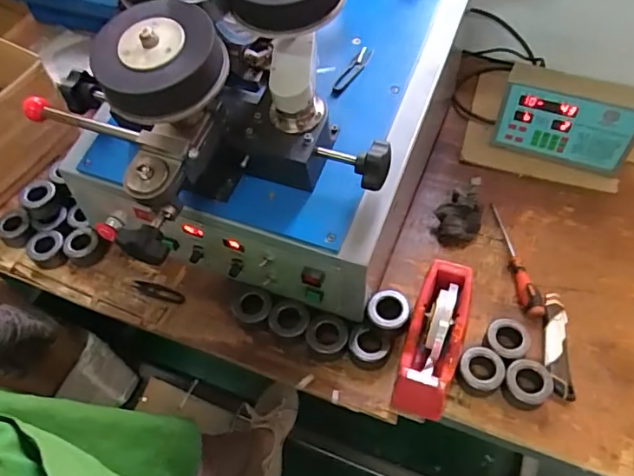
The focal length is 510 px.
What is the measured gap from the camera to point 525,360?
0.706 metres

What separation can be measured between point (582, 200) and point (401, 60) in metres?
0.407

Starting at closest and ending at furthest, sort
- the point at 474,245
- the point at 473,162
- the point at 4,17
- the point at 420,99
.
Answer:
the point at 420,99
the point at 474,245
the point at 473,162
the point at 4,17

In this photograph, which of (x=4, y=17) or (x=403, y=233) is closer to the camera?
(x=403, y=233)

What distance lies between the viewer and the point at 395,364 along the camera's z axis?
757 mm

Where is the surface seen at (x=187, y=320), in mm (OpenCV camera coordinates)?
(-203, 129, 810)

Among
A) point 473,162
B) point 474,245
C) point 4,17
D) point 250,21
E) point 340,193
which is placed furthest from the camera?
point 4,17

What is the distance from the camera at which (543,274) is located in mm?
832

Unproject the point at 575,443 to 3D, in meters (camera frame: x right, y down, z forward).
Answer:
(0.339, 0.269, 0.675)

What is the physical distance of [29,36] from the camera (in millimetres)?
1251

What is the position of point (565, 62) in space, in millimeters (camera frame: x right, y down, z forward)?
(508, -359, 1050)

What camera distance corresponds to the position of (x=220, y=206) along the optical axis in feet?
2.298

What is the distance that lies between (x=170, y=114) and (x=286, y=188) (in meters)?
0.214

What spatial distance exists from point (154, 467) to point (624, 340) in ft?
2.292

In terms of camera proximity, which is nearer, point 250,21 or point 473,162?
point 250,21

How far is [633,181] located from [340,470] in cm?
88.7

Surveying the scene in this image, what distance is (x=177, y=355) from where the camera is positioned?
141.3 cm

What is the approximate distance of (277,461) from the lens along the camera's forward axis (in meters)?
1.233

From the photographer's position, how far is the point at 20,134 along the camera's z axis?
948 mm

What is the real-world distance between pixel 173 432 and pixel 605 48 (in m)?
1.039

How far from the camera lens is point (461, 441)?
126.8 centimetres

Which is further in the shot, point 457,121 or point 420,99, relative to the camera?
point 457,121

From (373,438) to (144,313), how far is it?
71.6 cm
